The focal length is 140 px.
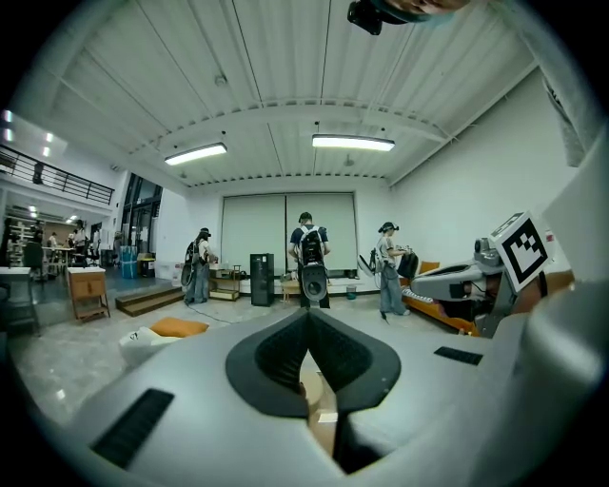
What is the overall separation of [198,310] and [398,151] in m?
4.967

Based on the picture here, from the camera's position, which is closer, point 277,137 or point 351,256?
point 277,137

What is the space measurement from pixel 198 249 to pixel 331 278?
3.155m

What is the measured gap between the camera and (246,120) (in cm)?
148.6

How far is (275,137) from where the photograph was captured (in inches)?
81.55

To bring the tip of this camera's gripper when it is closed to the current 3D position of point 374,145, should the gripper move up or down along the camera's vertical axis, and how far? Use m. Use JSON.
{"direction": "up", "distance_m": 1.405}

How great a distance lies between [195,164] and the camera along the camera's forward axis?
245.1 centimetres

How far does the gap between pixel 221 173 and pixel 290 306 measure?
3476 mm

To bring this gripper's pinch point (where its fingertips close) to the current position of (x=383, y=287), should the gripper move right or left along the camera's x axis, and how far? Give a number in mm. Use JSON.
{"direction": "right", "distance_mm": 1353}

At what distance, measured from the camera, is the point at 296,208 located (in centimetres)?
369.5

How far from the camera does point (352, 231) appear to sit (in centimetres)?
359.0

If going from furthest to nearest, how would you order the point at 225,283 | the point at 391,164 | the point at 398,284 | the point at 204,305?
the point at 225,283 > the point at 391,164 > the point at 204,305 > the point at 398,284

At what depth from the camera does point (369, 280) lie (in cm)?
326.7

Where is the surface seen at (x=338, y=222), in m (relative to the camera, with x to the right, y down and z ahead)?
(0.881, -0.462, 3.619)

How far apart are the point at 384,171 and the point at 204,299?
5.274 meters

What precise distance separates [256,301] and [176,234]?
3.274m

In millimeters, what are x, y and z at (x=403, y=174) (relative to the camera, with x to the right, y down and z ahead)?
(2239, -1472, 2668)

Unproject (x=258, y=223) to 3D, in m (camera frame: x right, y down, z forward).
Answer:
(-1.219, -0.450, 3.690)

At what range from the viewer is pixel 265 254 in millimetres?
2796

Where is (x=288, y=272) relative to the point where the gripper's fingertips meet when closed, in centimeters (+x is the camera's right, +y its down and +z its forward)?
(-39.9, 77.8, 345.5)

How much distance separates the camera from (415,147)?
2.043m

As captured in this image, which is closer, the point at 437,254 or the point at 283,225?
the point at 437,254

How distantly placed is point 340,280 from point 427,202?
258.8cm

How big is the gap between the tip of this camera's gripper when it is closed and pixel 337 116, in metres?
2.142

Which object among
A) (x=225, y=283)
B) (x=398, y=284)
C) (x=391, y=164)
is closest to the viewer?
(x=398, y=284)

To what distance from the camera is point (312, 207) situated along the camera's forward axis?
367.8cm
